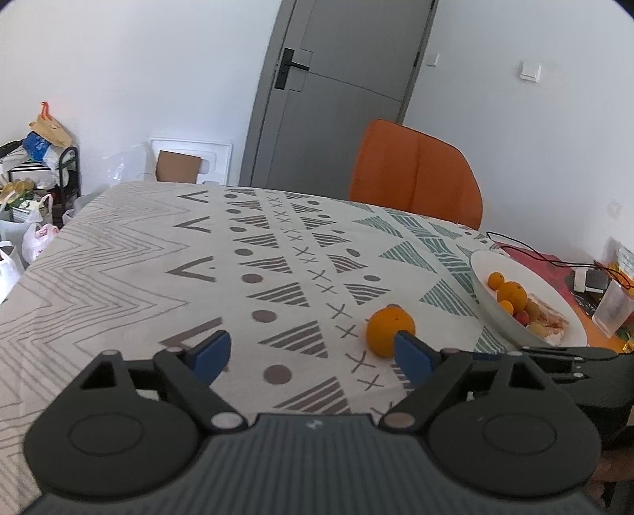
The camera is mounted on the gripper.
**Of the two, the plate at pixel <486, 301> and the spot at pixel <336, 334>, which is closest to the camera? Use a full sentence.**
Between the plate at pixel <486, 301> and the spot at pixel <336, 334>, the one more in the foreground is the spot at pixel <336, 334>.

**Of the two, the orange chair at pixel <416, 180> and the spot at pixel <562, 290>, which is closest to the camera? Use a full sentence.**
Between the orange chair at pixel <416, 180> and the spot at pixel <562, 290>, the one more in the foreground is the spot at pixel <562, 290>.

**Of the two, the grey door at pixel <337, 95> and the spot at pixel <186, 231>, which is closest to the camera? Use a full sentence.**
Between the grey door at pixel <337, 95> and the spot at pixel <186, 231>, the one more in the foreground is the spot at pixel <186, 231>.

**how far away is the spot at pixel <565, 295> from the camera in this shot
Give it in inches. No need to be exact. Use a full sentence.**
The distance between the lens and the spot at pixel <565, 295> is 18 inches.

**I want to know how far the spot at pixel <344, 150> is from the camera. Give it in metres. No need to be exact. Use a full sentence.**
The spot at pixel <344, 150> appears at a camera distance of 1.64 metres.

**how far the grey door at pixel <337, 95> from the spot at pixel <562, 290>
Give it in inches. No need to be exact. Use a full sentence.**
The spot at pixel <562, 290> lies at a distance from the grey door at pixel <337, 95> of about 57 inches.

